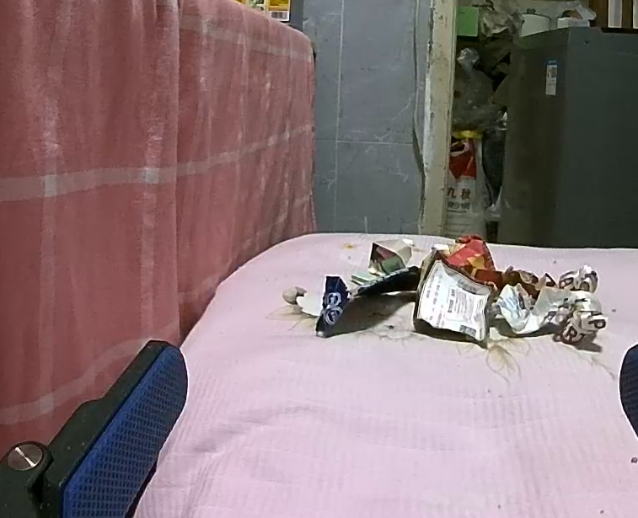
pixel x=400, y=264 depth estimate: 43cm
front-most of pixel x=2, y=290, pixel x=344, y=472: Pixel x=2, y=290
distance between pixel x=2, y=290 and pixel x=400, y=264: 31cm
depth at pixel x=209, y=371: 30cm
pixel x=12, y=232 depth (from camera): 19cm
